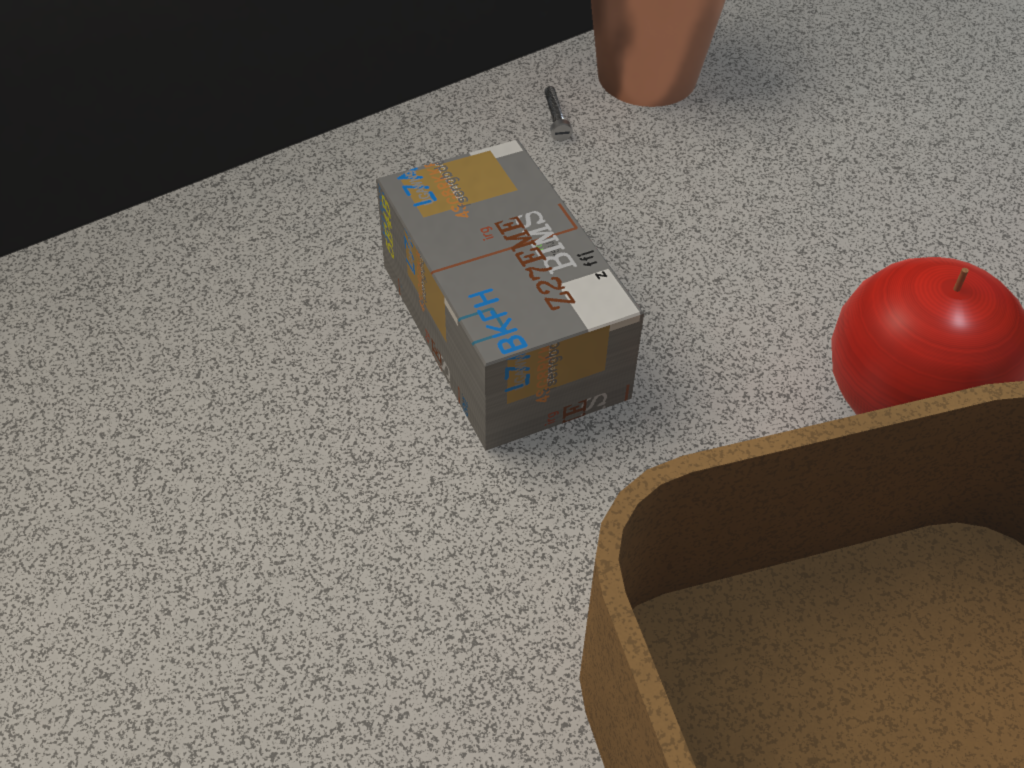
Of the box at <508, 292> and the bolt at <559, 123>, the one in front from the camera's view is the box.
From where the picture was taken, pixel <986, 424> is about 15.8 inches away.
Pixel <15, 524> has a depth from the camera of 17.7 inches.
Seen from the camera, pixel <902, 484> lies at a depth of 16.5 inches.
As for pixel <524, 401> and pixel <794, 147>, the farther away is pixel <794, 147>.
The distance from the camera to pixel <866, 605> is 16.9 inches.
